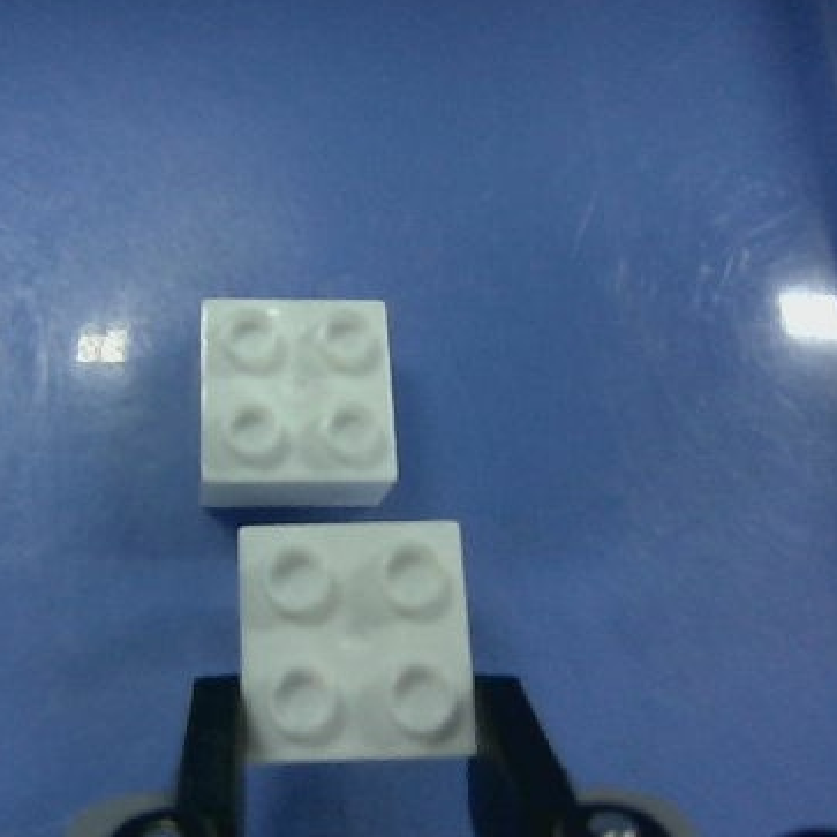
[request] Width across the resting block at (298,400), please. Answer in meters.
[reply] I'd put it at 0.03 meters.
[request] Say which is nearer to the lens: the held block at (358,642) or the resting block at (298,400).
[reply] The held block is closest.
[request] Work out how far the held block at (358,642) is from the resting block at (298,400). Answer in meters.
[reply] 0.04 meters
